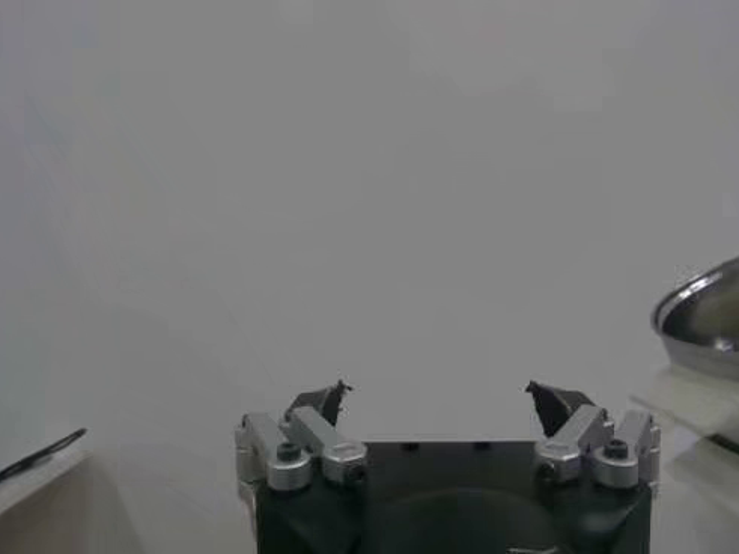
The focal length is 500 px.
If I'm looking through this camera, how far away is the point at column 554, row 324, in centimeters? 63 centimeters.
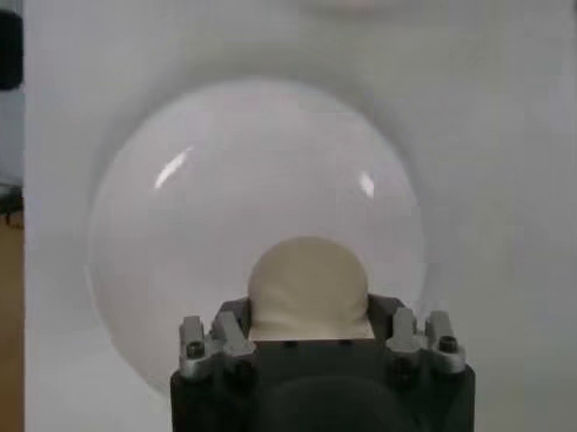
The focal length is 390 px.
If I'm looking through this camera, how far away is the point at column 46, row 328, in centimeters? 35 centimeters.
